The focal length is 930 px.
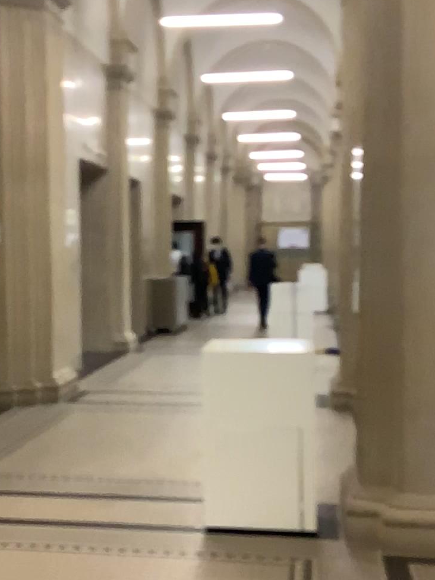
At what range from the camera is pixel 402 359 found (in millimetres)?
4868

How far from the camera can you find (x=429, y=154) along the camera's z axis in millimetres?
4770

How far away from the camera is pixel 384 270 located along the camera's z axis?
16.2 feet

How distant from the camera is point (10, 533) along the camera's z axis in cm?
484

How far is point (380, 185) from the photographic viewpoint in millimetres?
4963

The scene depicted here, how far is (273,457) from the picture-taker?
501 cm

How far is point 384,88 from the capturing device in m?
4.92
